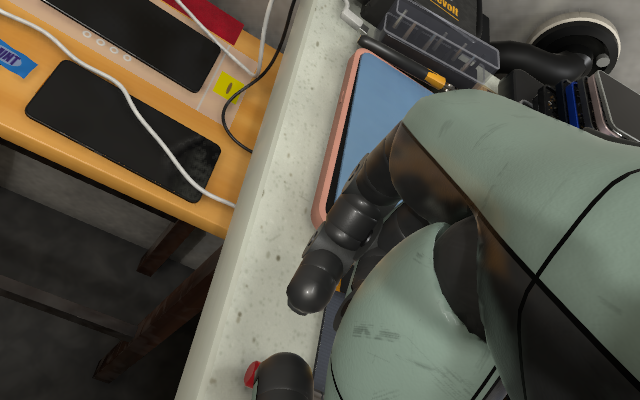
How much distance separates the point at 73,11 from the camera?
1.643 ft

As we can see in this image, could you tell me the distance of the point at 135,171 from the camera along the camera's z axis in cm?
46.4

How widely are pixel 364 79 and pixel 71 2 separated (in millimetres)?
284

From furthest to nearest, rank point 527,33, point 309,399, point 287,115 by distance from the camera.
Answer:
point 527,33 → point 287,115 → point 309,399

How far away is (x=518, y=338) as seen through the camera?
0.071 m

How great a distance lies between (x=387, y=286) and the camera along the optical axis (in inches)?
3.68

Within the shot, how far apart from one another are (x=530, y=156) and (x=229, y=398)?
8.28 inches

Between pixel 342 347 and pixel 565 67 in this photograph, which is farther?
pixel 565 67

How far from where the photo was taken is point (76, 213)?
1.009m

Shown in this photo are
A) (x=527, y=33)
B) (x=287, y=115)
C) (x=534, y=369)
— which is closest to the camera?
(x=534, y=369)

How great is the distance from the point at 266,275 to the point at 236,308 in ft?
0.085

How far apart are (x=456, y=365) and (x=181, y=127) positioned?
45.3 centimetres

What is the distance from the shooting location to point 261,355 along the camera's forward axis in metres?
0.277

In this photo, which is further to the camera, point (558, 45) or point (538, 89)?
point (558, 45)

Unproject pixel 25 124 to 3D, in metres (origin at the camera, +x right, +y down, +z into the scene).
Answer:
(-0.223, -0.057, 0.435)

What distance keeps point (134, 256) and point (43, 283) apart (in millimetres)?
160

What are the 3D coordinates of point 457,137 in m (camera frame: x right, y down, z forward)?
(0.026, -0.012, 0.107)

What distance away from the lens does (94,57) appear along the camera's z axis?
19.48 inches

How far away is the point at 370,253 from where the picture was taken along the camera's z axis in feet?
0.572

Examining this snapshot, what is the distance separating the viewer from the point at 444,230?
0.329ft

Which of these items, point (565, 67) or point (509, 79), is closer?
point (509, 79)

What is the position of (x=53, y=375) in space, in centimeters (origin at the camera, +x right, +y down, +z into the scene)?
(-41.4, 27.3, 89.4)

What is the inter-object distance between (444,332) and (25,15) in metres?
0.501
